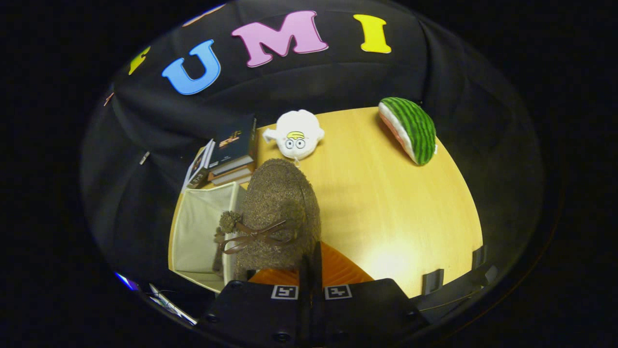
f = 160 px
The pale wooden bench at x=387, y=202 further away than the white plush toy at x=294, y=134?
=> no
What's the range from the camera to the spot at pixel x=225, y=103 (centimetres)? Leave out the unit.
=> 63.2
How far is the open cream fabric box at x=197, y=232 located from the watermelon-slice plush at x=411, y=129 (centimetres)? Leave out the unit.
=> 68.0
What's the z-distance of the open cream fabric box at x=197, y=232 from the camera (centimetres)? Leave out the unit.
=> 33.9
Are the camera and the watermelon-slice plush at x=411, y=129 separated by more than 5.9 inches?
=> yes
